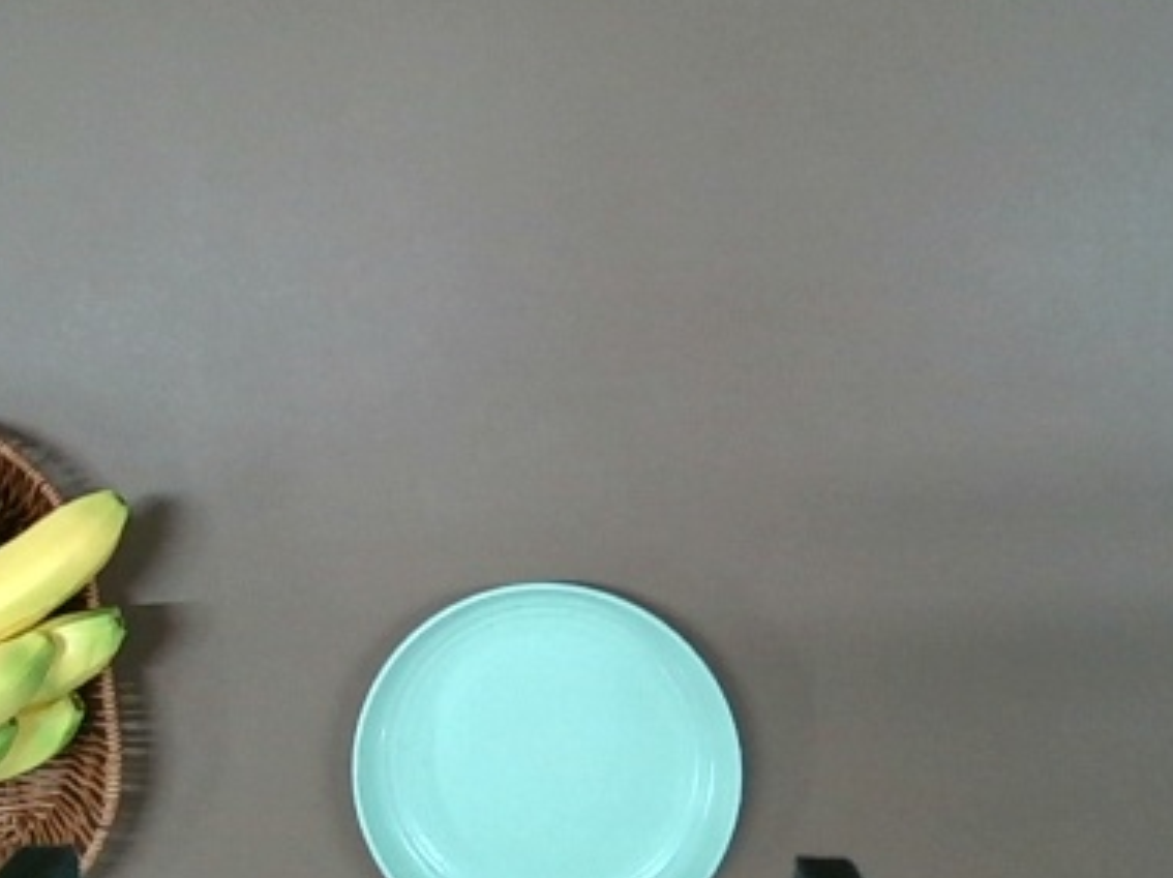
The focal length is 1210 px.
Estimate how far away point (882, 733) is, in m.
0.625
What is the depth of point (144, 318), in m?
0.631
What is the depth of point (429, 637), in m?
0.620
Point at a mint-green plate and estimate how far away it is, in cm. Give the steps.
Position in the image: (544, 736)
Edges: (355, 772), (740, 772)
Size in pixels = 740 - 355 = 385 px
Actual size ≈ 19.8 cm
Depth = focal length · actual size / size in pixels = 1210 · 19.8 / 385 = 62.2 cm
